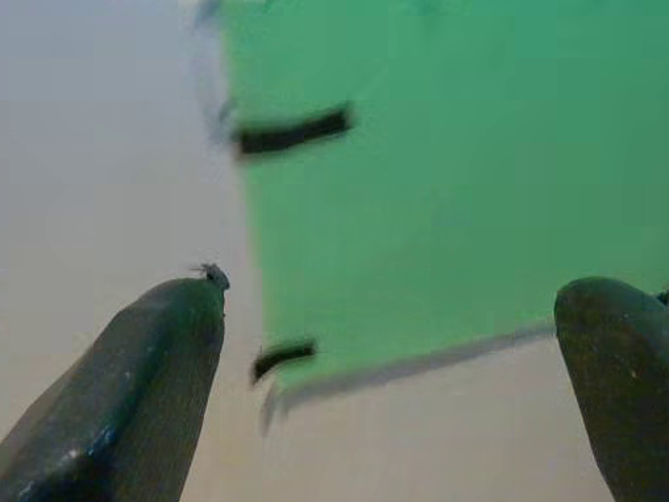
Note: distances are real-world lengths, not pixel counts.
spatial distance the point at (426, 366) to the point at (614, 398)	13.4 inches.
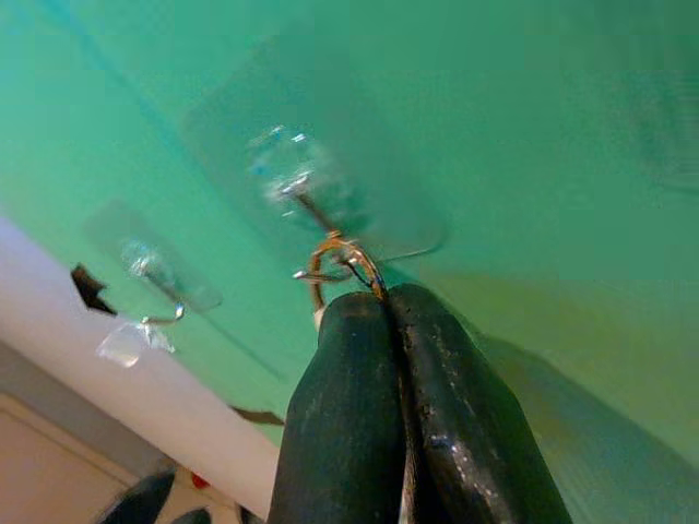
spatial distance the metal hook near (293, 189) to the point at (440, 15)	2.1 inches.
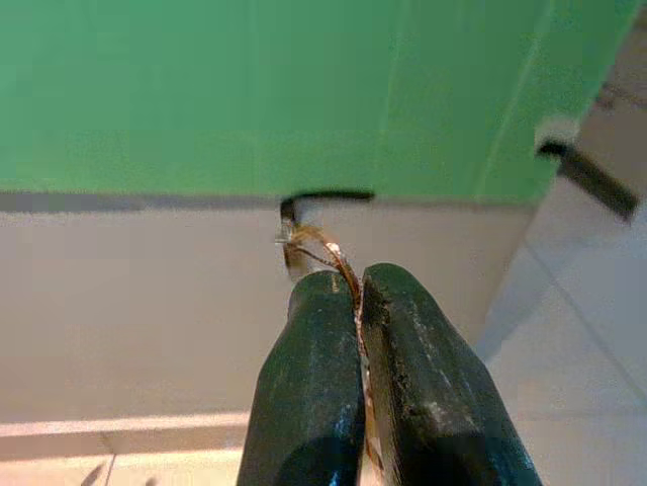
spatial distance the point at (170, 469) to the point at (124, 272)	16.4 inches.
